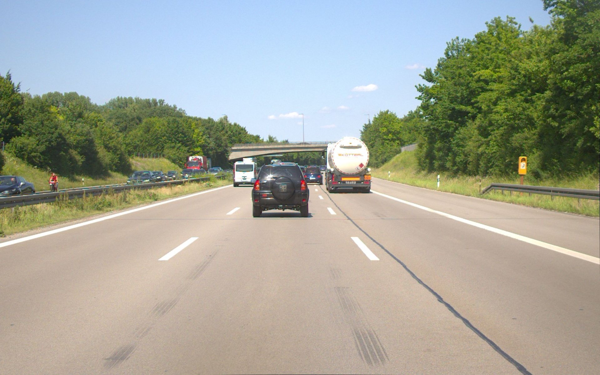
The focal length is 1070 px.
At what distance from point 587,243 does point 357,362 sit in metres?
14.3

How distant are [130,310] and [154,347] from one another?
256 cm

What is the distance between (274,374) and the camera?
798 centimetres

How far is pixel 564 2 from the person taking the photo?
53011 millimetres

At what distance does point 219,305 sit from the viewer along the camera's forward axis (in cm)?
1196

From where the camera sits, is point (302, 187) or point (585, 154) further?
point (585, 154)

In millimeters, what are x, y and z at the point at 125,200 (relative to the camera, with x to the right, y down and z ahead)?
(-6904, 660, 42919)

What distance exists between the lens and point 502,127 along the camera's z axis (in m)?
74.4

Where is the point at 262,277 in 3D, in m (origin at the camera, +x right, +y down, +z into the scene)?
(-0.51, 1.30, 15.06)

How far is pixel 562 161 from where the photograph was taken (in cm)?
5814

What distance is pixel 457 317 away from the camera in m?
11.1

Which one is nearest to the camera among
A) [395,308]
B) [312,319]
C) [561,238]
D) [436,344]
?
[436,344]

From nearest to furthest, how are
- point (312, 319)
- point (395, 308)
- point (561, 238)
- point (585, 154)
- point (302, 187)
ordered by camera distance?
point (312, 319) < point (395, 308) < point (561, 238) < point (302, 187) < point (585, 154)

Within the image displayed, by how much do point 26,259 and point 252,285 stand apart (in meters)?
5.60

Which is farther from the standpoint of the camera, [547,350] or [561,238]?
[561,238]

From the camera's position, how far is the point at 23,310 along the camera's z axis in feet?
38.2

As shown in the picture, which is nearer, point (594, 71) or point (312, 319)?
point (312, 319)

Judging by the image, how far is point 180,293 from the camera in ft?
43.2

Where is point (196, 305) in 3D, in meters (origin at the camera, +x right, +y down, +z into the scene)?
(-1.13, 1.35, 11.97)

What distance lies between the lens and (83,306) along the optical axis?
11972 mm

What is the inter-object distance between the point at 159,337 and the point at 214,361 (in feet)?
4.67

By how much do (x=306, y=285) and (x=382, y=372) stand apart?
19.8 feet

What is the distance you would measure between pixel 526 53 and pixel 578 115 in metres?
14.6
